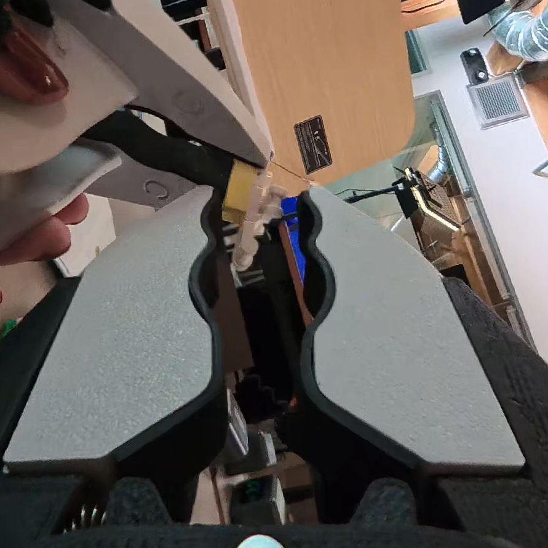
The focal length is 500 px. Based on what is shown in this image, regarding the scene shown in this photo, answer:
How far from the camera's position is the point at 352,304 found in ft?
0.29

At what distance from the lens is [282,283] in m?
1.92

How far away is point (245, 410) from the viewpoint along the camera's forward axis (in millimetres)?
2247

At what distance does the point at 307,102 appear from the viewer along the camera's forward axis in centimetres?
59.9

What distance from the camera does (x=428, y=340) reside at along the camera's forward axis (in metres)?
0.08

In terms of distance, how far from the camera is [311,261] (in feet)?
0.33

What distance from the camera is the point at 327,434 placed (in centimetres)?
7.4

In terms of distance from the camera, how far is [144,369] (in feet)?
0.25

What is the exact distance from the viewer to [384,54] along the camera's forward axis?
1.986 ft
